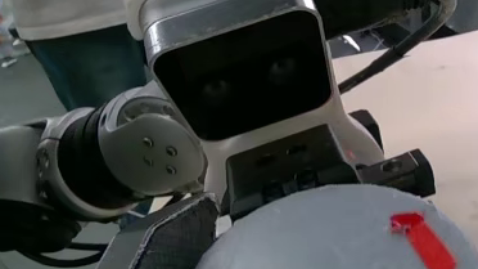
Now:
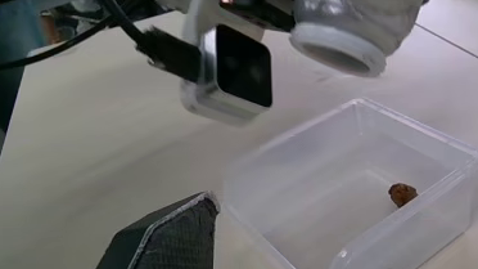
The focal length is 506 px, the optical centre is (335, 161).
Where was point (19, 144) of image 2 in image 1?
hidden
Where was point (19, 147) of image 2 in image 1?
hidden
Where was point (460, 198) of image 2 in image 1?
out of view
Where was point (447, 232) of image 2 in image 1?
out of view
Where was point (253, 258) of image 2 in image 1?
out of view
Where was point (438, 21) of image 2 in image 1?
out of view
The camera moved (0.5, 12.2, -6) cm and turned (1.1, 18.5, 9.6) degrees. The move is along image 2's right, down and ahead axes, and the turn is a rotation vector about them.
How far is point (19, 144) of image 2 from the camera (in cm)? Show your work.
Same point in image 1: hidden, so can't triangulate
Depth by eye ≈ 45.0 cm
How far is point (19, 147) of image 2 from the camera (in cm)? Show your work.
Same point in image 1: hidden, so can't triangulate
Depth by eye ≈ 44.5 cm
